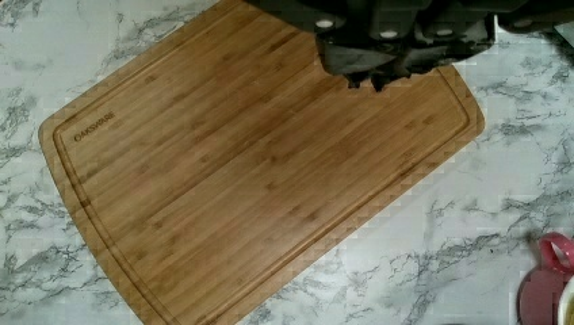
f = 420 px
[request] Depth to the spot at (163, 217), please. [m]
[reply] 0.432 m
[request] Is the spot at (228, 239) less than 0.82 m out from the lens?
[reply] yes
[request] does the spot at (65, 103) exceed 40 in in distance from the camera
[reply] no
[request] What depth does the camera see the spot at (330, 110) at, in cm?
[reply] 45.0 cm
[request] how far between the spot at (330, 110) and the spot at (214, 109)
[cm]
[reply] 12.6 cm
